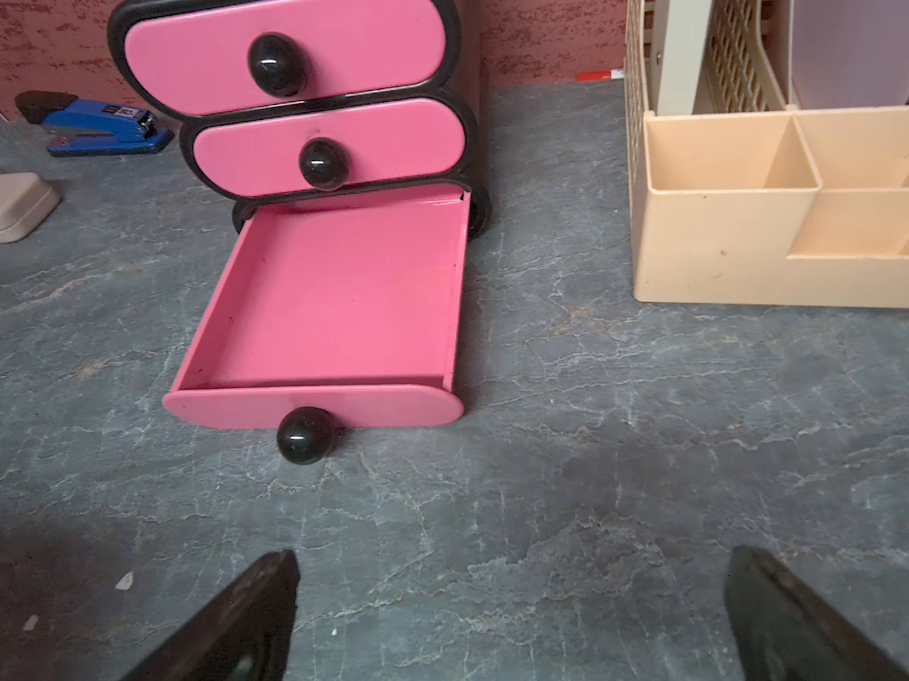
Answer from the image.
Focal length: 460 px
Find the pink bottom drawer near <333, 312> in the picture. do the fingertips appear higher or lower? Lower.
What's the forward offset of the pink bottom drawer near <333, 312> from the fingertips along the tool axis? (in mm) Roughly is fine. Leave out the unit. 237
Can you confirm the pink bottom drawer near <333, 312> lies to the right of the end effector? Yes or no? No.
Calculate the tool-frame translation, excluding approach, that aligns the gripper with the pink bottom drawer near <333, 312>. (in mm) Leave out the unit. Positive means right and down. [-126, 60]
